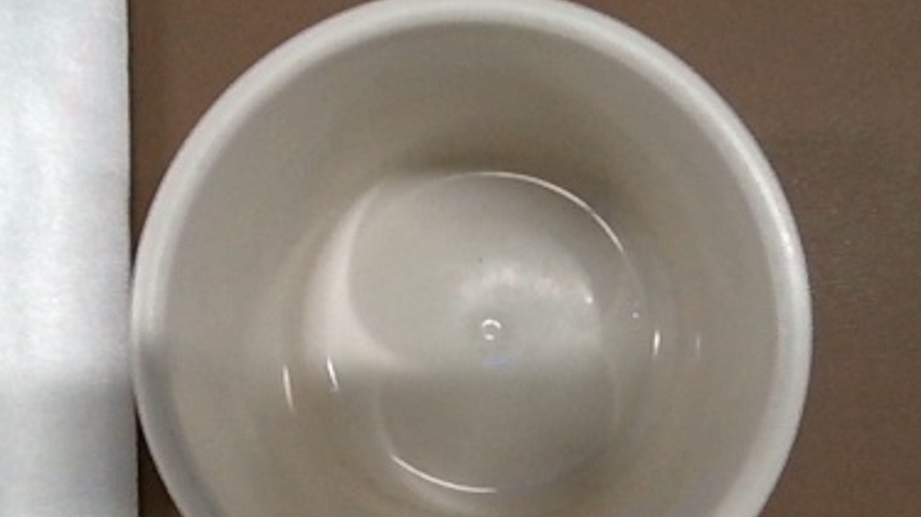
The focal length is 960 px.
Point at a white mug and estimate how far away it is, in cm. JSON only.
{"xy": [474, 296], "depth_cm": 21.8}
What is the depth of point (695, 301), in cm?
18.1
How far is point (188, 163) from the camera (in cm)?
13.6
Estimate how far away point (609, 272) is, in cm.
21.4
